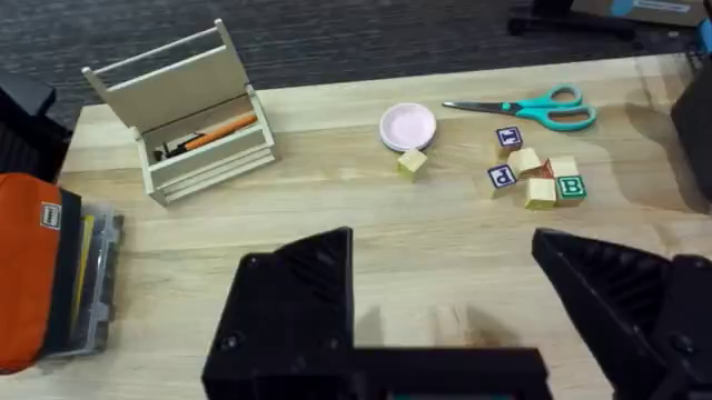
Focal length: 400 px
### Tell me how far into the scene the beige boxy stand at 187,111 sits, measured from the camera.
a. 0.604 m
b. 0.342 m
a

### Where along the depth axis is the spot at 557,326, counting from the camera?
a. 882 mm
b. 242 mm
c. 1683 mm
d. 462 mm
d

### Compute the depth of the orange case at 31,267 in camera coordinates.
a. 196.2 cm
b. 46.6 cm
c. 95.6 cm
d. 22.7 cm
b

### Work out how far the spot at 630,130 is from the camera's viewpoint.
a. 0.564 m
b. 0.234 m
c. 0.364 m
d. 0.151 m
a

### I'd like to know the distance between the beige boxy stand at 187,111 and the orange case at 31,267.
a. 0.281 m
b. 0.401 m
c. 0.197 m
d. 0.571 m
a

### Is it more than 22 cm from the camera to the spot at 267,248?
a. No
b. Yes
b

